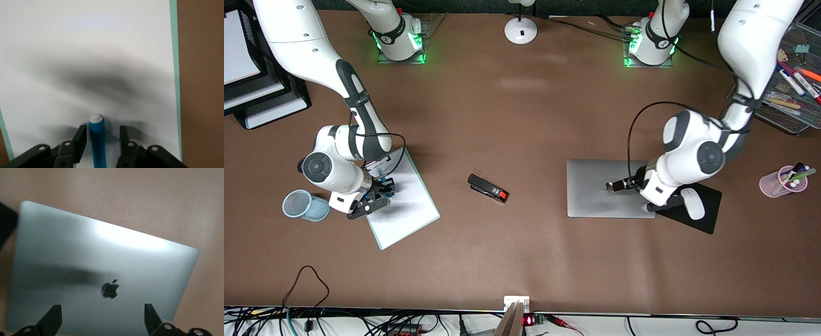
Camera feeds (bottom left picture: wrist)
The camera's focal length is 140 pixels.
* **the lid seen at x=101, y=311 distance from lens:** 0.253 m
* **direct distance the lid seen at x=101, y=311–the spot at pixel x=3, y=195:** 0.231 m
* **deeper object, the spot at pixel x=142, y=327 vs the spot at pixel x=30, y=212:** the spot at pixel x=142, y=327
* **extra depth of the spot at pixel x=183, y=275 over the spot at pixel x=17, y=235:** 0.068 m
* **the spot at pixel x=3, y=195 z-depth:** 0.189 m
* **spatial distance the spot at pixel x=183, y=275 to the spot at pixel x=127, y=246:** 0.129 m
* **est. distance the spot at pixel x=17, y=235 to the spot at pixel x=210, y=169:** 0.324 m
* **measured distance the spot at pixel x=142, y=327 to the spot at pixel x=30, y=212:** 0.284 m
